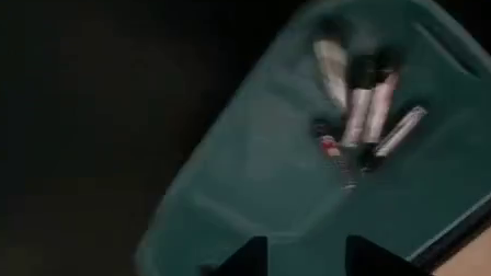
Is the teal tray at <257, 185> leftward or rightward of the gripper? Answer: Left.
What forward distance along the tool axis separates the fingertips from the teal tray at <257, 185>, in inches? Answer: Around 3.4 in.
